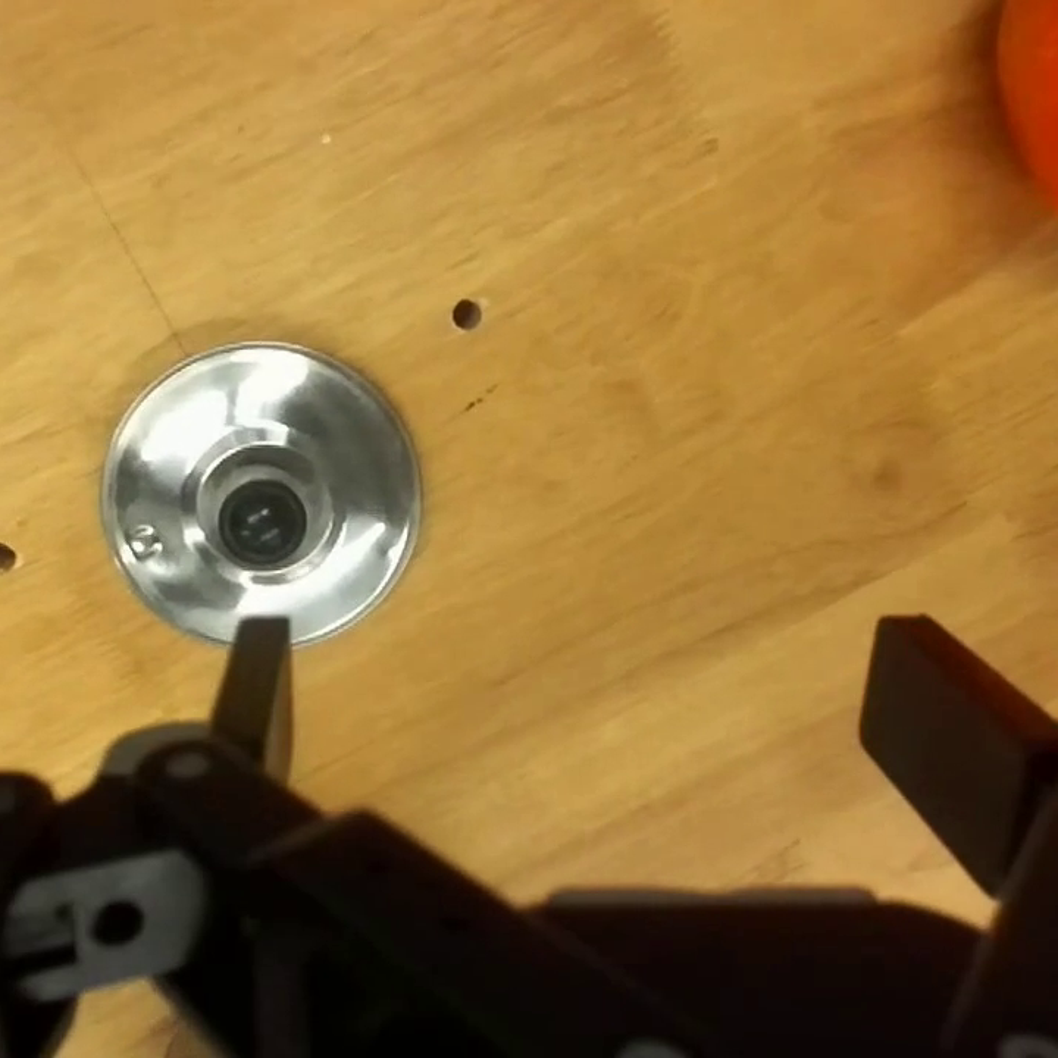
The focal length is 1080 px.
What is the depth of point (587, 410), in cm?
33.2
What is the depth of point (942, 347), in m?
0.341
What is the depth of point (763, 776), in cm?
37.5
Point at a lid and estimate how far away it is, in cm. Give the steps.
Pixel: (363, 485)
Edges: (102, 493), (420, 493)
Size in the image = 420 - 102 = 318 px
Real size ≈ 9.4 cm
Depth = focal length · real size / size in the image = 1080 · 9.4 / 318 = 31.9 cm
